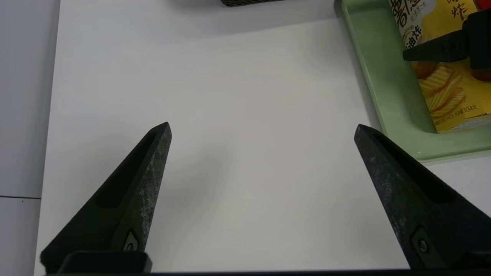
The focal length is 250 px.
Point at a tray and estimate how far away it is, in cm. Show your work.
Position in the image: (403, 113)
Edges: (345, 17), (460, 158)
Span in pixels = √((460 - 345)² + (158 - 17)²) = 182 px
Real span ≈ 23.0 cm
Distance = focal length · real span / span in pixels = 250 · 23.0 / 182 = 31.6 cm
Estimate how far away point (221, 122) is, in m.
0.317
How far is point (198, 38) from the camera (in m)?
0.359
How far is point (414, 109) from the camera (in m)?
0.305
